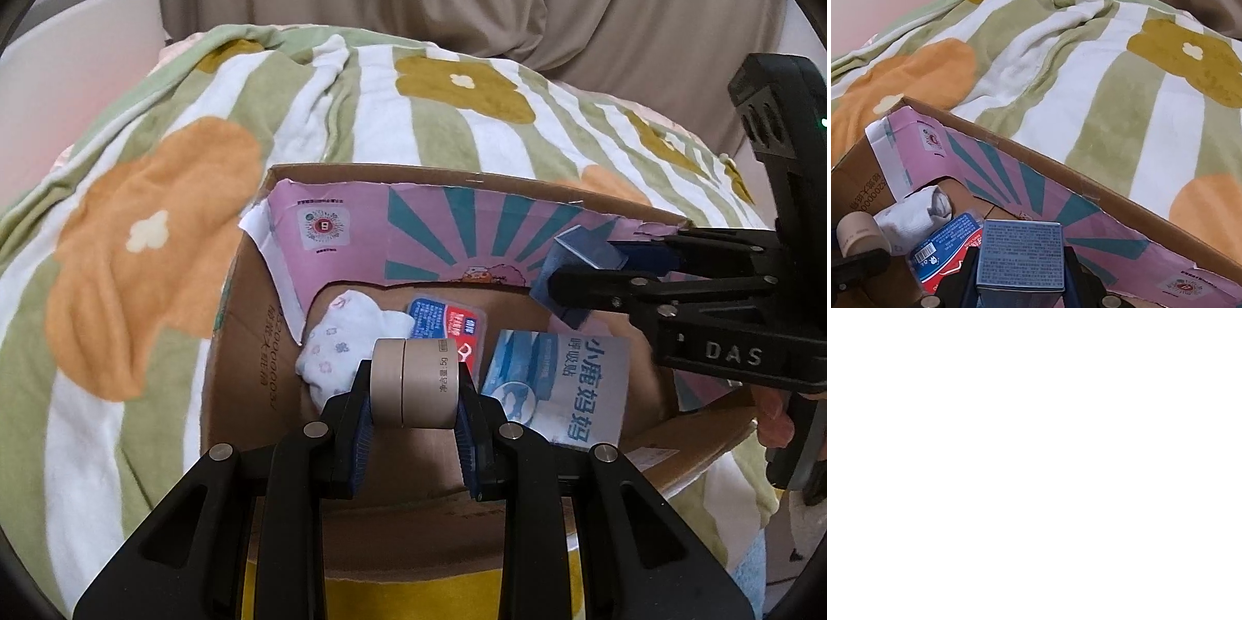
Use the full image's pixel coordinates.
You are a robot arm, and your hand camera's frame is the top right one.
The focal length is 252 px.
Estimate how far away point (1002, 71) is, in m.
0.342
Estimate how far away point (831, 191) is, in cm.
17.3
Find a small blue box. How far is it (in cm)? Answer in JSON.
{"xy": [1020, 256], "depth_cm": 10.5}
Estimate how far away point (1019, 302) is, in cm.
10.4
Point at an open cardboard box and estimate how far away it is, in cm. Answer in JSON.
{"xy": [1138, 210], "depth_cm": 10.8}
